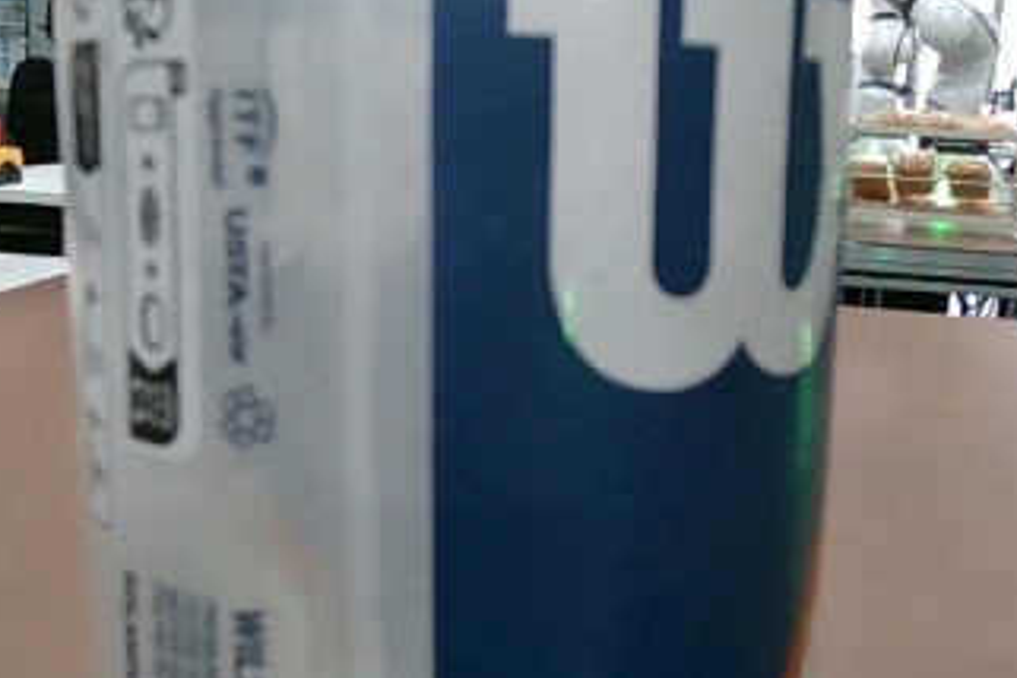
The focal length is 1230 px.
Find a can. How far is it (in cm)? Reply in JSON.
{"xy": [473, 381], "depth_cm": 8.8}
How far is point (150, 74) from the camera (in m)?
0.088
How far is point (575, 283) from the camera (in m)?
0.087
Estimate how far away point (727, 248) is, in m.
0.091
